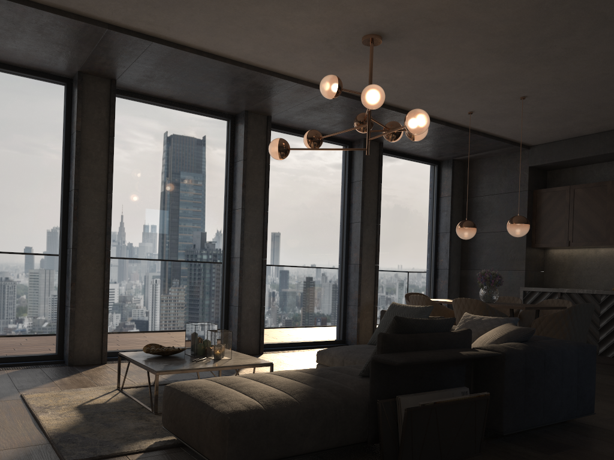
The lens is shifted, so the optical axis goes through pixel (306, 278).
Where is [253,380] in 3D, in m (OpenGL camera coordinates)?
(-0.31, -0.60, -3.11)

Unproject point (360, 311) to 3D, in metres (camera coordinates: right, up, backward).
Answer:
(0.77, -0.48, -7.64)

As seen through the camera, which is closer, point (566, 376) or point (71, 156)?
point (566, 376)

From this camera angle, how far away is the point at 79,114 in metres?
5.39

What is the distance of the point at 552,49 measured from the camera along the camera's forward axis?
15.2 ft

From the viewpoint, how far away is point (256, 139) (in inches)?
260

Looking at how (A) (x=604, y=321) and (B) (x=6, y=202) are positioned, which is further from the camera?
(A) (x=604, y=321)

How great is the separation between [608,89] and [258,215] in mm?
4086

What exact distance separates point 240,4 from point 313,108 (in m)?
2.36

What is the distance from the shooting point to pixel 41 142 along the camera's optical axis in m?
5.47

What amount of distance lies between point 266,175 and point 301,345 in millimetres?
2362

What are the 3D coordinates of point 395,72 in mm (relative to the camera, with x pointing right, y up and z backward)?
(877, 2048, -5250)

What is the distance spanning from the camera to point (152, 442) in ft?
9.94

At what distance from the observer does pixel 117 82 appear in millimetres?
5664

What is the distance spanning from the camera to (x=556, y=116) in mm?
6451

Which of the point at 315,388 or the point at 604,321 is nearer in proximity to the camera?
the point at 315,388

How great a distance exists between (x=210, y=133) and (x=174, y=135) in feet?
1.56

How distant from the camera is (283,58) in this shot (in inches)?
198

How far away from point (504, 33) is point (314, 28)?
1568 mm

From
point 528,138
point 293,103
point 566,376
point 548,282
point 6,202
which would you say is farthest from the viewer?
point 548,282

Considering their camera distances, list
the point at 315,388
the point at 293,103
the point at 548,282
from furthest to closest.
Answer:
the point at 548,282 → the point at 293,103 → the point at 315,388

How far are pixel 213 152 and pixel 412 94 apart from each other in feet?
8.13

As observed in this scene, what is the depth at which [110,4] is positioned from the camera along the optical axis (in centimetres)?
411
